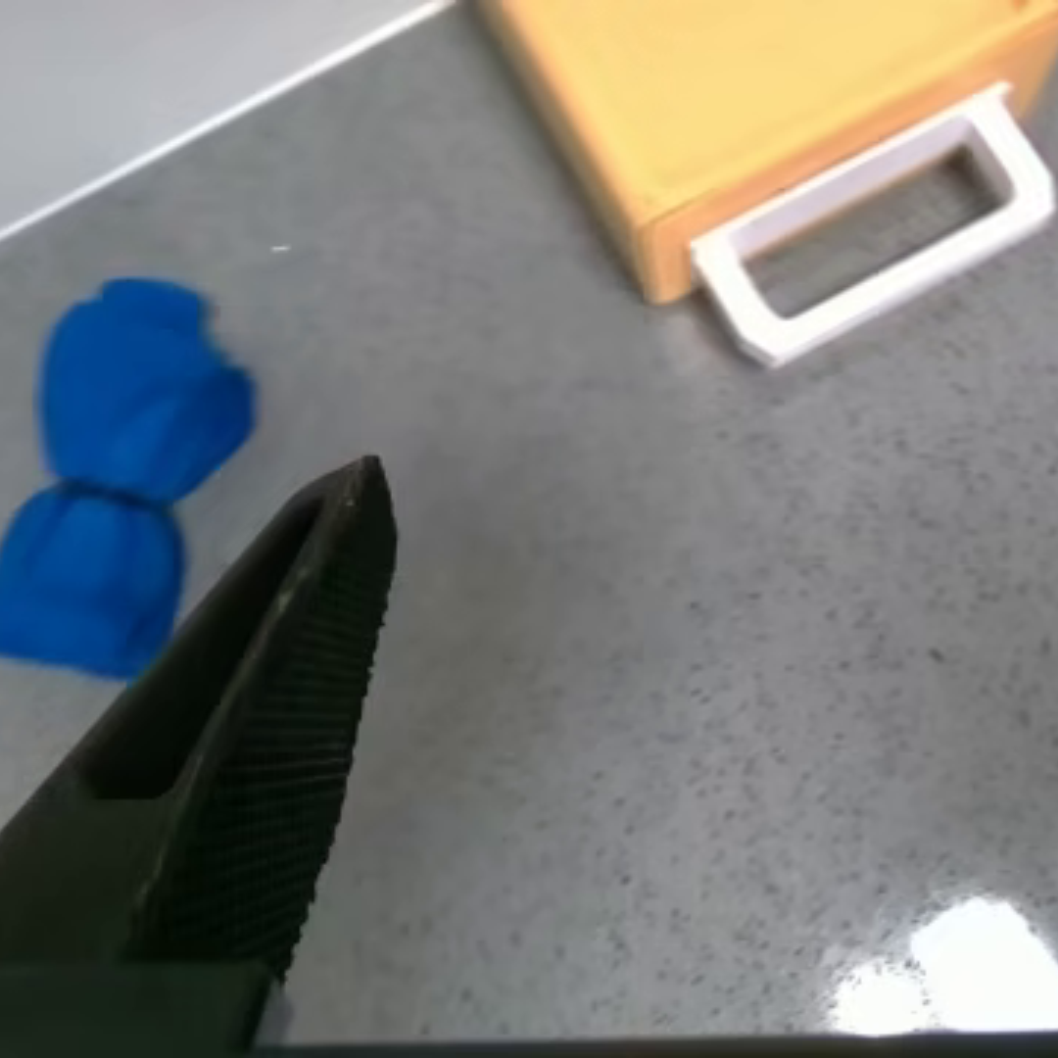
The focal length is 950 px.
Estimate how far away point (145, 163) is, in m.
0.479
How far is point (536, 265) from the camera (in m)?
0.452
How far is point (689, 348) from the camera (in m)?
0.436
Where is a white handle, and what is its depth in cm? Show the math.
Pixel: (974, 127)
Opposite edges: (720, 310), (1032, 150)
Apparent size = sqrt((1032 - 720)^2 + (310 - 150)^2) = 351 px
Actual size: about 14.8 cm
Depth = focal length * actual size / apparent size = 950 * 14.8 / 351 = 40.1 cm
